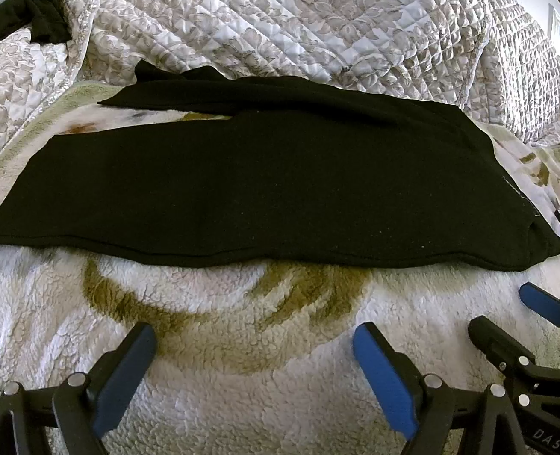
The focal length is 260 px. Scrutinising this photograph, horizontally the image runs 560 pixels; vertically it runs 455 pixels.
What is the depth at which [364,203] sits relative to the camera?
166 mm

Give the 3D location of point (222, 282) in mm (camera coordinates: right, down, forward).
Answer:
(-29, 27, 127)

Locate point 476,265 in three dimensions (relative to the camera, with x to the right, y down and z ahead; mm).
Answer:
(136, 22, 142)

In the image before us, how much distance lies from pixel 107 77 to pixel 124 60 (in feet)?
0.16

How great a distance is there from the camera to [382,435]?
0.261 ft

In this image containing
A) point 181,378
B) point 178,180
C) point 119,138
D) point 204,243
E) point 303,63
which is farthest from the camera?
point 303,63

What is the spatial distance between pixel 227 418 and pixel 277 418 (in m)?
0.02

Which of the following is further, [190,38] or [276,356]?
[190,38]

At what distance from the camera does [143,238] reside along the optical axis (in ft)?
0.43

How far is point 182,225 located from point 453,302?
0.554 ft

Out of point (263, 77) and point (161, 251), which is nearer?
point (161, 251)

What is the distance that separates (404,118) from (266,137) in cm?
20.1

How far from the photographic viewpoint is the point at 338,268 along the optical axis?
135mm

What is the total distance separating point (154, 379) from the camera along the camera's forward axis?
8.6 centimetres

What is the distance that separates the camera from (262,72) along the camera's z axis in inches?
15.38

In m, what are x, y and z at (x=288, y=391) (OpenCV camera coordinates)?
(0.005, 0.066, 0.092)

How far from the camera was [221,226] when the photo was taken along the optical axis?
5.66 inches

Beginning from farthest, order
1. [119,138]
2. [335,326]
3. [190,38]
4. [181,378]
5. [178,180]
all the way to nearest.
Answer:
[190,38] → [119,138] → [178,180] → [335,326] → [181,378]

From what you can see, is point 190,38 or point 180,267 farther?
point 190,38

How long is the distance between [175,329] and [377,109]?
1.024 ft

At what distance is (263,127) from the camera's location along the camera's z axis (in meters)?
0.23

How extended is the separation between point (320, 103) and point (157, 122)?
177 mm

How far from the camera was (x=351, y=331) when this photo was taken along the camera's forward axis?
113 millimetres
